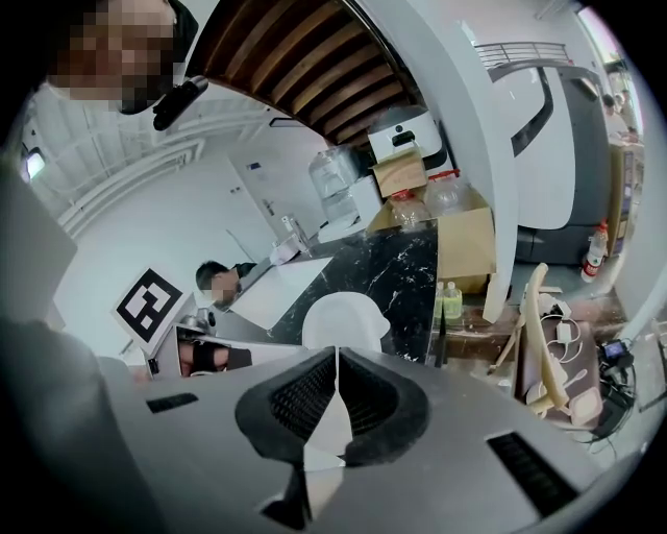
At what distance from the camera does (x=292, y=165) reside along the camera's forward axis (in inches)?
110.19

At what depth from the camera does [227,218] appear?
2027mm

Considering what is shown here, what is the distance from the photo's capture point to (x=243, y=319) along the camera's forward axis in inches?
16.13

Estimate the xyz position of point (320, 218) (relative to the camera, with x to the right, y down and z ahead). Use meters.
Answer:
(-0.385, -1.076, 3.338)

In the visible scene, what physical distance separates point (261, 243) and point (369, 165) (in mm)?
1967

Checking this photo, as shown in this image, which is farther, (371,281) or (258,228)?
(258,228)

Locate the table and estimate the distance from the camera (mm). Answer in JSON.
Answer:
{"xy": [401, 261], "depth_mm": 300}

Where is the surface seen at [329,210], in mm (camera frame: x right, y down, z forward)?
(-92, -640, 1687)

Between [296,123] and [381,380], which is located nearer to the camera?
[381,380]

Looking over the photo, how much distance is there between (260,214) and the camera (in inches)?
94.20

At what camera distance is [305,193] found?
10.010ft

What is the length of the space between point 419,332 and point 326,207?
1.705 metres

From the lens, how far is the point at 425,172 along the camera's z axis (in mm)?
855

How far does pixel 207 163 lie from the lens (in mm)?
1732

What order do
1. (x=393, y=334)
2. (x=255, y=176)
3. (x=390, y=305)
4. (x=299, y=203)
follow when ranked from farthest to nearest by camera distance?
1. (x=299, y=203)
2. (x=255, y=176)
3. (x=390, y=305)
4. (x=393, y=334)

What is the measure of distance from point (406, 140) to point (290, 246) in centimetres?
108.0

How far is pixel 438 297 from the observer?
0.691 feet

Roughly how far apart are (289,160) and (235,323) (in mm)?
3384
